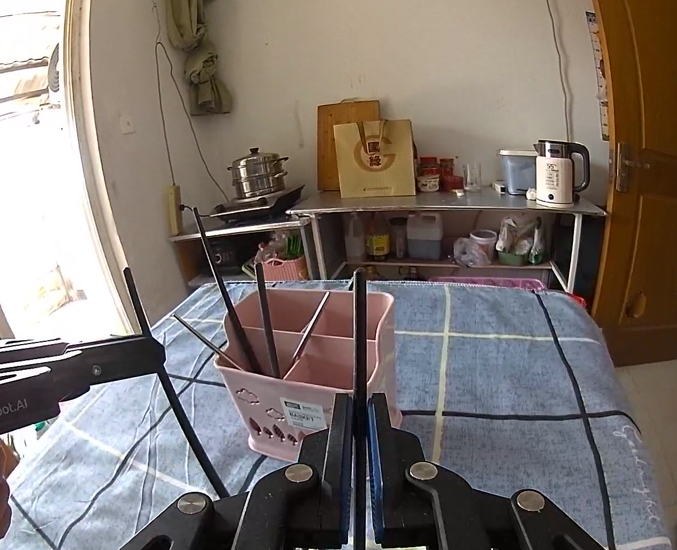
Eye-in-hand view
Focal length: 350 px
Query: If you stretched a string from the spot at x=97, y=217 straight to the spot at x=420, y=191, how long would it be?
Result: approximately 139.6 centimetres
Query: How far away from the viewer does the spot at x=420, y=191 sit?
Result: approximately 141.7 centimetres
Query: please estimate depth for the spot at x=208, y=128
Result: approximately 169.6 centimetres
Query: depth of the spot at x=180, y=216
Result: approximately 153.5 centimetres
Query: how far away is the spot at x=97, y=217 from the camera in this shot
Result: approximately 120.2 centimetres
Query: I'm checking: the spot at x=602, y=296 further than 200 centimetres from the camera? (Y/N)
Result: N
